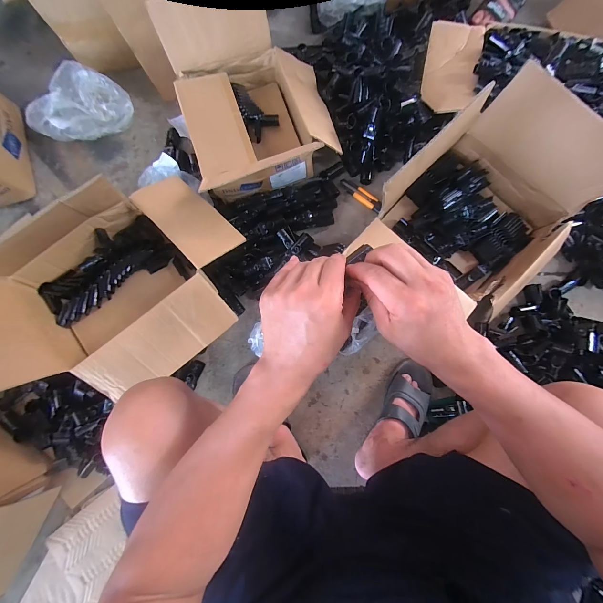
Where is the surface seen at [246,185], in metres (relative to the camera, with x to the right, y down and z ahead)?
(-0.140, -0.296, 0.710)

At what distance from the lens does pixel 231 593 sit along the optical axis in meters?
0.327

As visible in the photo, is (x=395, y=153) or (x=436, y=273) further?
(x=395, y=153)

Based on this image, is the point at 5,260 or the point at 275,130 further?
the point at 275,130

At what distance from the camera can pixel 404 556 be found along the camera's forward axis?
1.216 feet

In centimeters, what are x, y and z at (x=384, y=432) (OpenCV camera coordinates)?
(18.5, 29.1, 61.6)

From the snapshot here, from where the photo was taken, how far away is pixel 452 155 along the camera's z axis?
71.0 cm

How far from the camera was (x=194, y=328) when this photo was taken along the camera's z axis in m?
0.602

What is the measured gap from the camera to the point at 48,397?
2.192 feet

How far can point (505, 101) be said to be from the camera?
22.88 inches

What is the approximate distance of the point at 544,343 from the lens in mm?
622

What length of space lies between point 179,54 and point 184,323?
2.370 ft

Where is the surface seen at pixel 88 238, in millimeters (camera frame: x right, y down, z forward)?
(-511, -151, 665)

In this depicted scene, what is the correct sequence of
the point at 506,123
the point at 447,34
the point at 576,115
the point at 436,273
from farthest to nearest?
the point at 447,34
the point at 506,123
the point at 576,115
the point at 436,273

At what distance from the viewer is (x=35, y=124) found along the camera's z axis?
2.637 ft

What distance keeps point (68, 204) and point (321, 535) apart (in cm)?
71.7

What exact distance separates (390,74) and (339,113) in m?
0.161

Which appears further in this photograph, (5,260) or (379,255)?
(5,260)

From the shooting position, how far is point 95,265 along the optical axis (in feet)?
2.174

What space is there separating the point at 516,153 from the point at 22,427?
1364 mm

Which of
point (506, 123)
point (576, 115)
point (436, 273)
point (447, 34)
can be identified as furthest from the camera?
point (447, 34)

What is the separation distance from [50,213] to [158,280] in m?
0.234

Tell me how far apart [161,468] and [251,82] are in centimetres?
99.8
